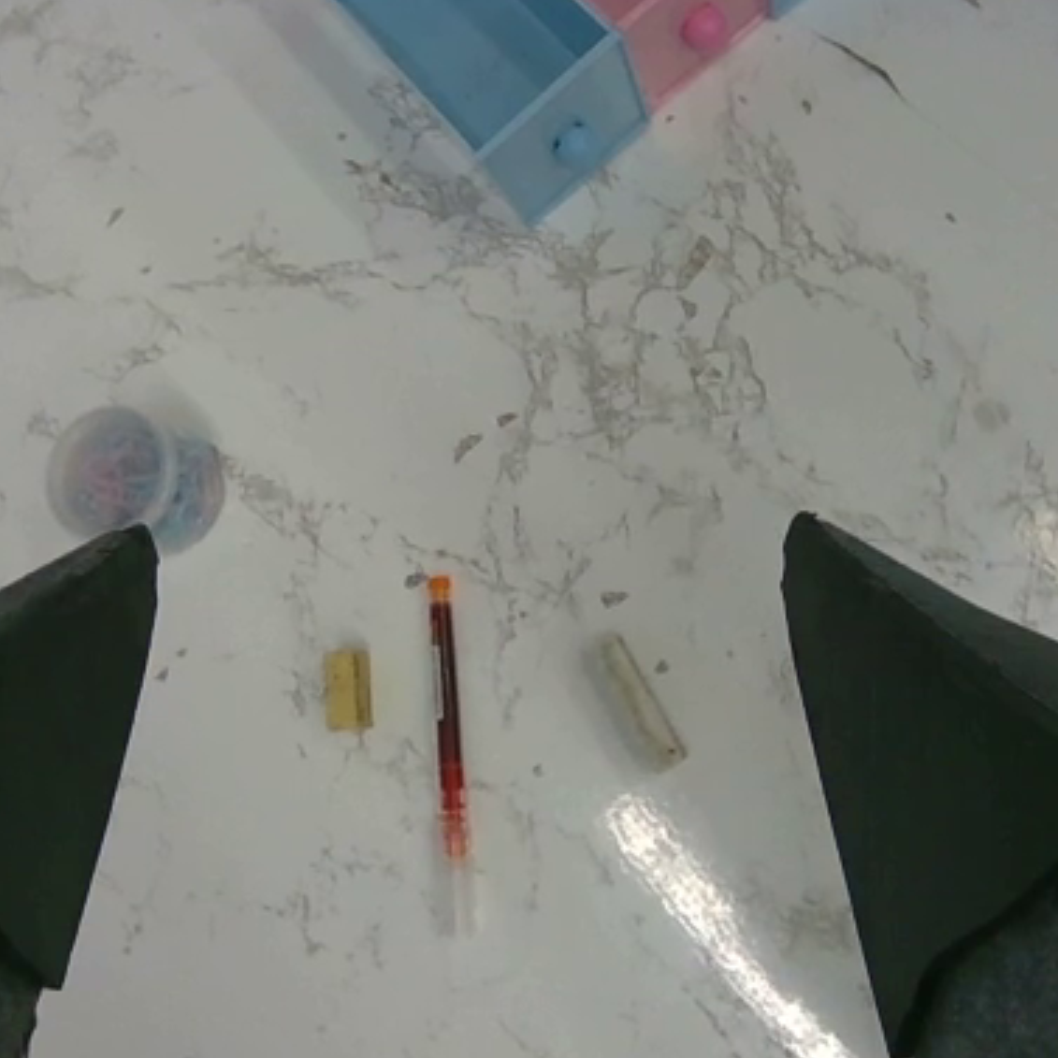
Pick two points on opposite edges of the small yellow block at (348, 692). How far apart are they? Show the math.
Actual size ≈ 3.2 cm
Edges: (346, 652), (350, 731)
Size in pixels = √((350 - 346)² + (731 - 652)²) = 79 px
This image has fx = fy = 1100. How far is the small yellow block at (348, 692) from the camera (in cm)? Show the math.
Distance = focal length · actual size / size in pixels = 1100 · 3.2 / 79 = 44.6 cm
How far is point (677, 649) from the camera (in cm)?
44.0
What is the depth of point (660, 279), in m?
0.48
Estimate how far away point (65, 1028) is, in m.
0.46
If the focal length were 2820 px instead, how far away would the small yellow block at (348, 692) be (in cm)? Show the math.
Distance = focal length · actual size / size in pixels = 2820 · 3.2 / 79 = 114.2 cm
